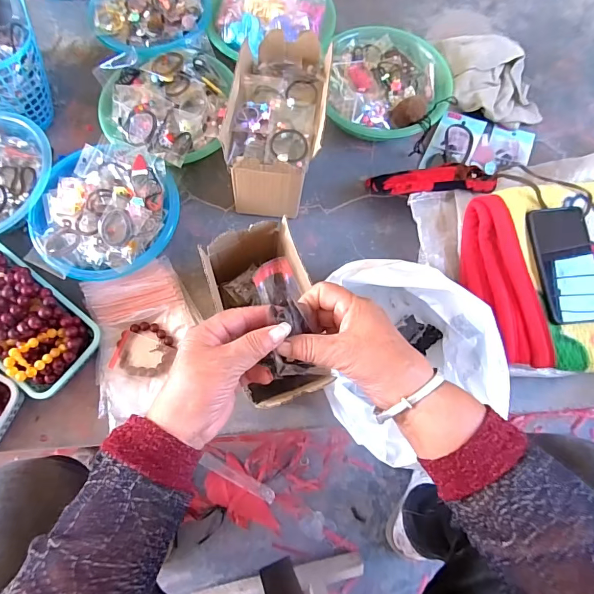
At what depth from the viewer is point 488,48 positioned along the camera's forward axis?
779mm

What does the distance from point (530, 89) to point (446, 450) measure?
82.5 centimetres

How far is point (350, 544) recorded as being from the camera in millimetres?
711

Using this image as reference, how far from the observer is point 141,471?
0.26 meters

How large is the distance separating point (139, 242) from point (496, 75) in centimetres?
71.2

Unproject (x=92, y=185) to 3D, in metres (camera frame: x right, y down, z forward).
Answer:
(-0.313, -0.169, 0.572)

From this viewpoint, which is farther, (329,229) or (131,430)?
(329,229)

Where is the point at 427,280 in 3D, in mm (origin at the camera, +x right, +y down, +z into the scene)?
(168, -23, 550)

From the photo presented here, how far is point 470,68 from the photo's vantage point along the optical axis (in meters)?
0.77

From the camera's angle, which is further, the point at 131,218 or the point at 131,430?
the point at 131,218

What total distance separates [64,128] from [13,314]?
1.282 ft

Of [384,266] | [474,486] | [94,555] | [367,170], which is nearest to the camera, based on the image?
[94,555]

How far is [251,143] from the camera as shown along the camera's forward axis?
0.54m

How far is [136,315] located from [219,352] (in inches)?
13.19

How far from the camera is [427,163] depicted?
752mm

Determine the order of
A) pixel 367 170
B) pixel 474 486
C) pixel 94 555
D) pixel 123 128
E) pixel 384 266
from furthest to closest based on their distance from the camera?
pixel 367 170 > pixel 123 128 > pixel 384 266 > pixel 474 486 > pixel 94 555

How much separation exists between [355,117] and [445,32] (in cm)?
36.9

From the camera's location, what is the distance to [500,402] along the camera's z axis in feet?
1.66

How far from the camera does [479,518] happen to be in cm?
29.2

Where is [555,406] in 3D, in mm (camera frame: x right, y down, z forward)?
(384, 164, 659)

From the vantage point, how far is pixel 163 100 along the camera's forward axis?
62.7 cm

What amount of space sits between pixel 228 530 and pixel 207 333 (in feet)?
1.82

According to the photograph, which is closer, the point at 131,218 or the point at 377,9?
the point at 131,218
